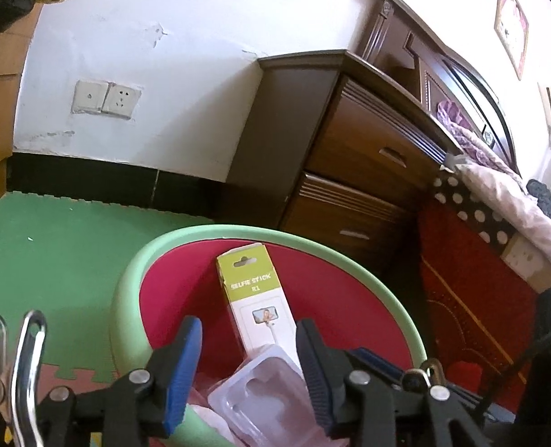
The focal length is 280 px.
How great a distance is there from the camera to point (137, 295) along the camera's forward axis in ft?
0.418

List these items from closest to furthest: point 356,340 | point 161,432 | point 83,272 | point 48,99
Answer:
point 161,432 < point 356,340 < point 83,272 < point 48,99

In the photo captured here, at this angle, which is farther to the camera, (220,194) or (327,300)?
(220,194)

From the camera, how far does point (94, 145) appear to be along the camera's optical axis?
618mm

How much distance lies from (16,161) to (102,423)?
2.812ft

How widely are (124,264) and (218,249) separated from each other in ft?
1.200

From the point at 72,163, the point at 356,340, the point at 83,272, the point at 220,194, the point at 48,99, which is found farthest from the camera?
the point at 220,194

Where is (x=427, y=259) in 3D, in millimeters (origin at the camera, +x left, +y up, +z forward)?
(-396, -82, 632)

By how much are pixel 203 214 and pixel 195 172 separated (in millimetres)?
145

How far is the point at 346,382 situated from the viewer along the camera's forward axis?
0.073 meters

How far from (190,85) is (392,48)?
69.1 centimetres

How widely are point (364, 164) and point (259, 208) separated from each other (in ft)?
0.790

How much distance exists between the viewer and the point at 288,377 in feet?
0.671

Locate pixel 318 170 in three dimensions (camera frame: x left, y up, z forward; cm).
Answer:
(-7.9, 9.7, 49.6)

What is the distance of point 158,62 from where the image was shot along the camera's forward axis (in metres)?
0.588

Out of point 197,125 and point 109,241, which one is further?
point 197,125

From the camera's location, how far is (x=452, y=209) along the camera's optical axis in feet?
1.952

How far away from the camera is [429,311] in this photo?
1.949 feet

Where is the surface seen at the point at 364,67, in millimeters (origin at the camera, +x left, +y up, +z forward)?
(-152, 260, 391)

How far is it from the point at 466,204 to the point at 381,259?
281mm

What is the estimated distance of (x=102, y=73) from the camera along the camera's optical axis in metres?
0.536

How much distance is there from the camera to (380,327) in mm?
247

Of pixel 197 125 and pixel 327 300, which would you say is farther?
pixel 197 125
